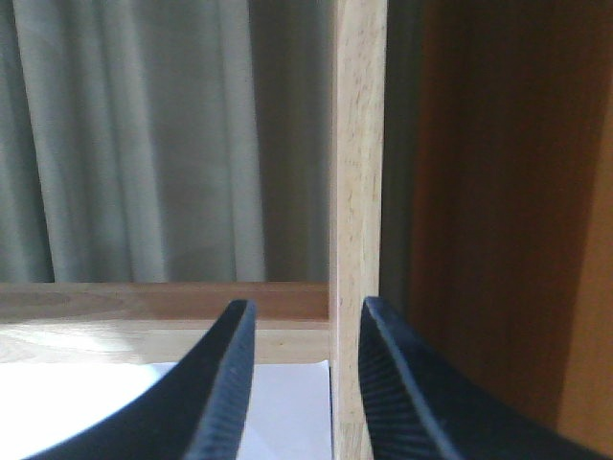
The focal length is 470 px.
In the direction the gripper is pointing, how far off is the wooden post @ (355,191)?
4.5 cm
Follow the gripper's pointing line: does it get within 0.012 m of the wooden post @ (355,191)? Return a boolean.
false
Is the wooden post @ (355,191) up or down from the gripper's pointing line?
up
